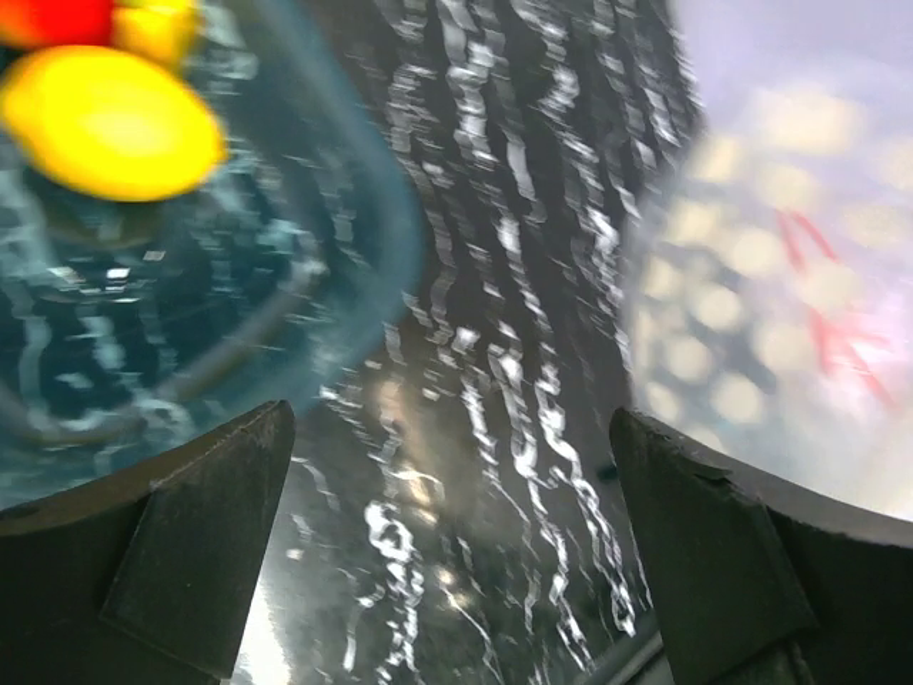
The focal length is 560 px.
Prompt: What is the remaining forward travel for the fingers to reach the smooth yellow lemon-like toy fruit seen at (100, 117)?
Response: 15 cm or so.

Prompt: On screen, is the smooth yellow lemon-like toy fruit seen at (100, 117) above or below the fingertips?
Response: In the frame, the smooth yellow lemon-like toy fruit seen at (100, 117) is above the fingertips.

